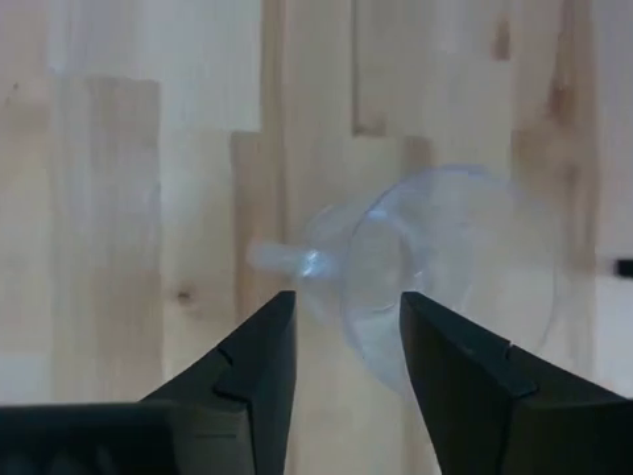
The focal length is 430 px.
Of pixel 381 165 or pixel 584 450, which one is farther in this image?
pixel 381 165

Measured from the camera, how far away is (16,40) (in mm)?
172

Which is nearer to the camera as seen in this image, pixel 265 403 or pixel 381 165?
pixel 265 403

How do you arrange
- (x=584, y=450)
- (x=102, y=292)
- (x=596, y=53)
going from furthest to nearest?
(x=596, y=53) → (x=102, y=292) → (x=584, y=450)

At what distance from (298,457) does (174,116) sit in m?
0.17

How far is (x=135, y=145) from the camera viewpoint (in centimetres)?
18.3

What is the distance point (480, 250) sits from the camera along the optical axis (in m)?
0.22

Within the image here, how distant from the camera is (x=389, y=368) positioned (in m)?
0.21

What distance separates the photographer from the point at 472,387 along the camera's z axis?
0.07 m

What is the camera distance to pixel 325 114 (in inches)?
7.96

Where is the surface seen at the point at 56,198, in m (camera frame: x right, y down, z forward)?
(-0.107, -0.016, 0.176)

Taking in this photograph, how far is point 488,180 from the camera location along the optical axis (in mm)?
223

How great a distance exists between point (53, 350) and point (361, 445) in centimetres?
14.6

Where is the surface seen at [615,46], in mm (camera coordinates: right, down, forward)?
(169, -108, 240)

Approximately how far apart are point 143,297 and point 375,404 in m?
0.12

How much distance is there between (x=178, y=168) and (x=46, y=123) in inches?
2.15

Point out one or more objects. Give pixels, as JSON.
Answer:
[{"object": "glass", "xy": [452, 265]}]

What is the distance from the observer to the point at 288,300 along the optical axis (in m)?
0.10
